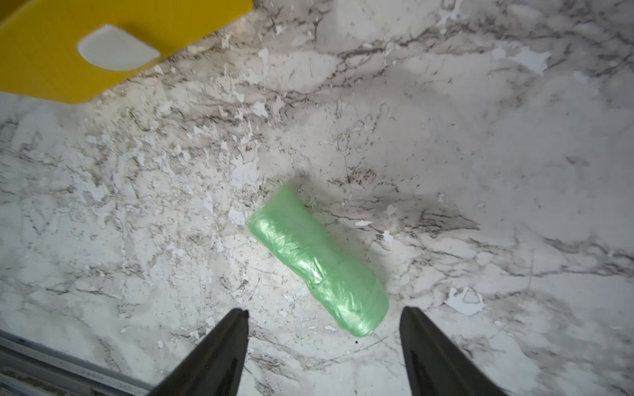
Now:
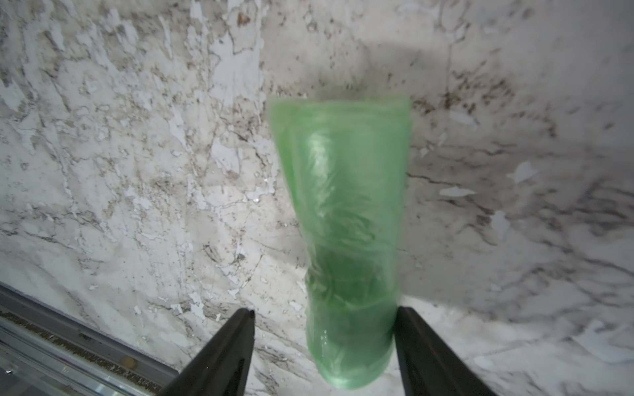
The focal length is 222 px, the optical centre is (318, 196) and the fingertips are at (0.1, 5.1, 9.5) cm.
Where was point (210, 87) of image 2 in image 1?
[229, 180]
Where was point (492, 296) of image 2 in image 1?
[397, 283]
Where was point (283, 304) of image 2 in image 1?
[274, 314]
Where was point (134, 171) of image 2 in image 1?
[176, 231]
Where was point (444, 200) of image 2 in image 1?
[358, 228]
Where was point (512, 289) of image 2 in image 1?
[405, 276]
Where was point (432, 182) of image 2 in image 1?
[350, 219]
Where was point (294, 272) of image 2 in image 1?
[281, 287]
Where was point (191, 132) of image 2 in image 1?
[216, 204]
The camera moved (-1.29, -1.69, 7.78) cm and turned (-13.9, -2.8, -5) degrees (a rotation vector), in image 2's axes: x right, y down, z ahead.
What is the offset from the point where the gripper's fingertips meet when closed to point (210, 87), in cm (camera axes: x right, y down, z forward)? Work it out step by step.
Same point in image 1: (229, 180)
Lens distortion: small
With the camera's turn undone = (229, 180) rotated by (13.9, 2.8, 5) degrees = (241, 117)
Shift in x = 241 − 210 = 31 px
Pixels from centre = 241 − 318 = -77 px
Depth = (focal length × move right − pixels from centre × move ahead) ÷ shift = (222 × (-1.29) − (-77) × 7.78) ÷ 31 = (-286.38 − (-599.06)) ÷ 31 = 312.68 ÷ 31 = 10.1 cm
Right of the camera ≈ -4.9 cm
Down from the camera ≈ -4.6 cm
From the fingertips = (right, down, depth) − fingertips = (-4.9, -4.6, 10.1) − (0.1, 5.1, 9.5) = (-5.0, -9.7, 0.6) cm
Would closing now pinch that exact spot? no
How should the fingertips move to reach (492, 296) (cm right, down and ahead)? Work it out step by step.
Same point in image 1: (397, 283)
Lens distortion: small
With the camera's turn undone = (397, 283) rotated by (13.9, 2.8, 5) degrees = (399, 233)
Shift in x = 399 − 492 = -93 px
Pixels from centre = 399 − 318 = 81 px
Depth = (focal length × move right − pixels from centre × move ahead) ÷ shift = (222 × (-1.29) − 81 × 7.78) ÷ (-93) = (-286.38 − 630.18) ÷ (-93) = -916.56 ÷ (-93) = 9.9 cm
Right of the camera ≈ 7.7 cm
Down from the camera ≈ 4.2 cm
From the fingertips = (right, down, depth) − fingertips = (7.7, 4.2, 9.9) − (0.1, 5.1, 9.5) = (7.6, -0.9, 0.4) cm
Would closing now pinch that exact spot? no
